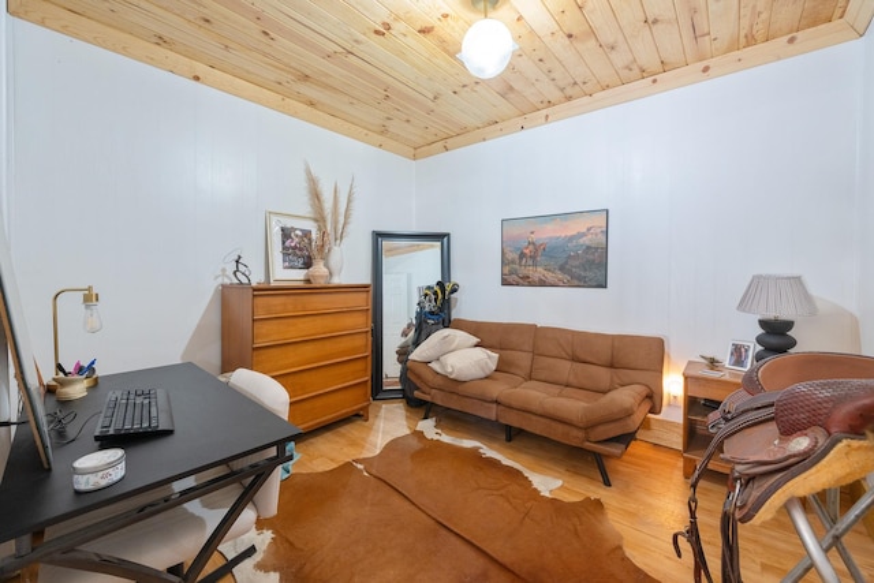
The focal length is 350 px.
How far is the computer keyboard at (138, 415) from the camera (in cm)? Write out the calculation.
Endpoints: (94, 432), (173, 423)
Physical size ~ 27.1 cm
Size in the image = sqrt((173 - 94)**2 + (432 - 423)**2) = 80 px
Depth = focal length * physical size / size in the image = 350 * 27.1 / 80 = 118.6 cm
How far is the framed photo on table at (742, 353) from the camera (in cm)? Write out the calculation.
Endpoints: (740, 340), (740, 370)
Physical size ~ 19.1 cm
Size in the image = 370 - 340 = 30 px
Depth = focal length * physical size / size in the image = 350 * 19.1 / 30 = 222.8 cm
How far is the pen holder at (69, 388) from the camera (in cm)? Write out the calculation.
Endpoints: (47, 383), (95, 385)
Physical size ~ 19.3 cm
Size in the image = sqrt((95 - 47)**2 + (385 - 383)**2) = 48 px
Depth = focal length * physical size / size in the image = 350 * 19.3 / 48 = 140.7 cm
